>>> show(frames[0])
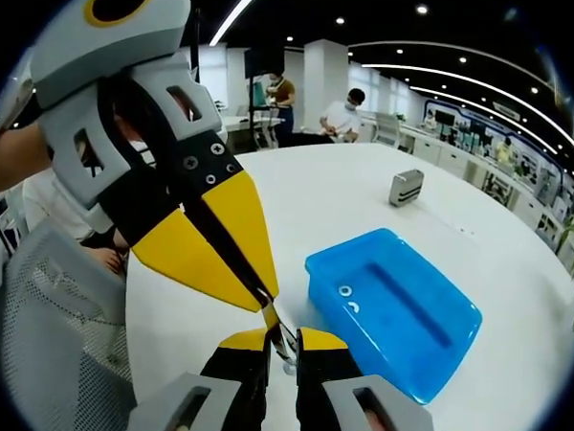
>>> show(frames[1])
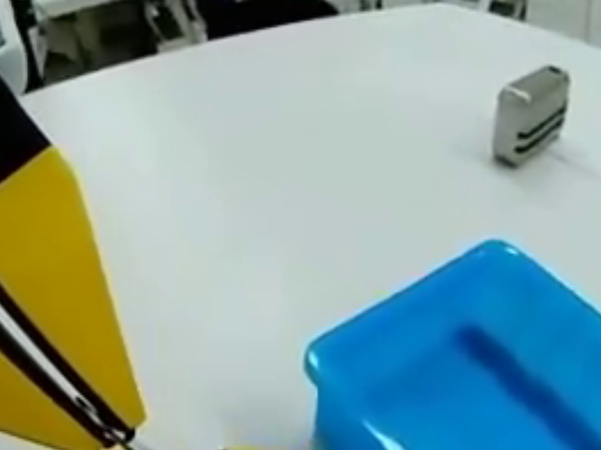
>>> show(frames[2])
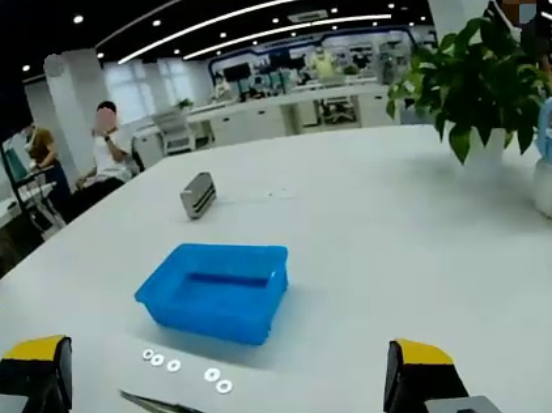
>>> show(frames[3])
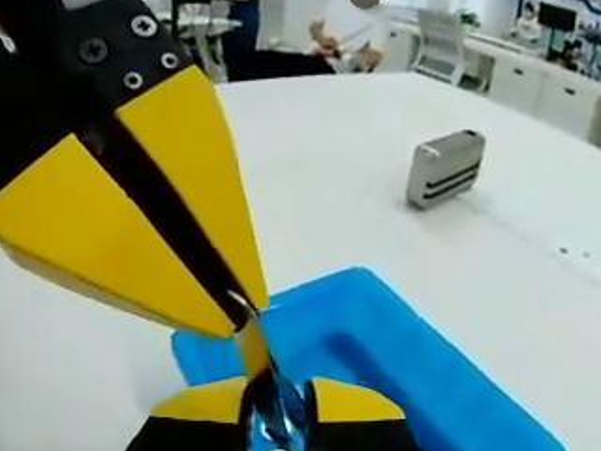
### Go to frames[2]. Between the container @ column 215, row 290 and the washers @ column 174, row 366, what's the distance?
Around 12.7 centimeters.

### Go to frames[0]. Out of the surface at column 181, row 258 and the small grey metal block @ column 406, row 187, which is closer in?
The surface at column 181, row 258.

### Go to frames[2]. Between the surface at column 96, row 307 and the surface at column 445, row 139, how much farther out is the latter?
Around 40.5 centimeters.

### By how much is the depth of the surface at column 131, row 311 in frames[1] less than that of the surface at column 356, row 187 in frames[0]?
20.8 centimeters.

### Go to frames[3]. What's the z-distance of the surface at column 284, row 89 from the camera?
Around 77.5 centimeters.

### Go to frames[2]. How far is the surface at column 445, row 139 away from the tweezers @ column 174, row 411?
Around 95.1 centimeters.

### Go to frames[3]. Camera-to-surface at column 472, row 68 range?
Around 269.8 centimeters.

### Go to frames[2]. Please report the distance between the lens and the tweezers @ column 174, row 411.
Around 20.3 centimeters.

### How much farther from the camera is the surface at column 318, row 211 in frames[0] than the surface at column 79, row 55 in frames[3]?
30.7 centimeters.

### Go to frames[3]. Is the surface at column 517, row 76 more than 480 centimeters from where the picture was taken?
No.

